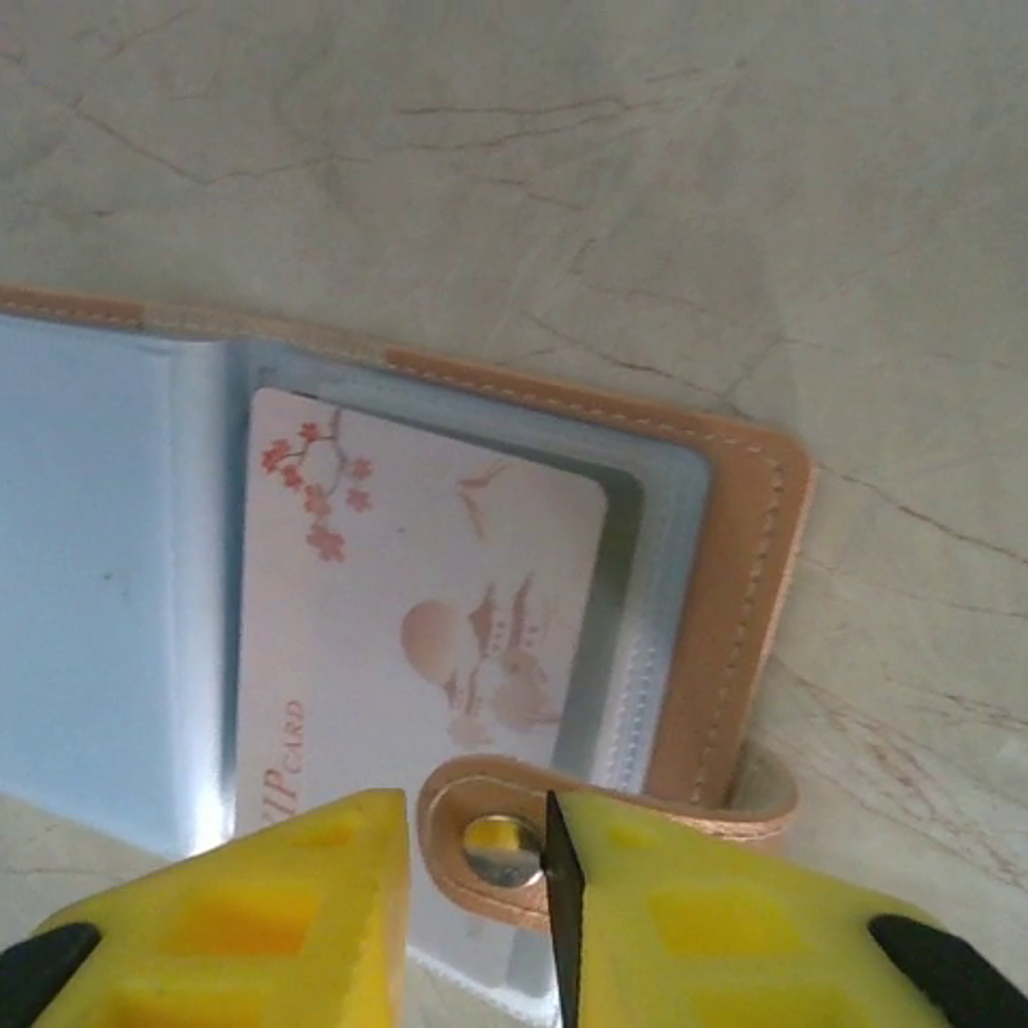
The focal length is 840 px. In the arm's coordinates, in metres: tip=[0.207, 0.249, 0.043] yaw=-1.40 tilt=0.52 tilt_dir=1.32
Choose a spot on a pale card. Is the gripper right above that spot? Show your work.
Pale card: at (414, 622)
Spot straight below the gripper: (490, 821)
Offset right in the image ≈ -0.022 m
Offset up in the image ≈ 0.014 m
Image right, in the arm's axes = (cos(yaw), sin(yaw)) = (cos(-1.40), sin(-1.40)) = (0.170, -0.985)
Image up, in the arm's axes = (-sin(yaw), cos(yaw)) = (0.985, 0.170)
Move = offset right × image right + offset up × image up = -0.022 × (0.170, -0.985) + 0.014 × (0.985, 0.170) = (0.010, 0.024) m
New position = tip + move = (0.207, 0.249) + (0.010, 0.024) = (0.217, 0.273) m
Distance to move = √(0.010² + 0.024²) = 0.026 m
Lined up (within 0.02 m)? 0.026 ≥ 0.02, so no
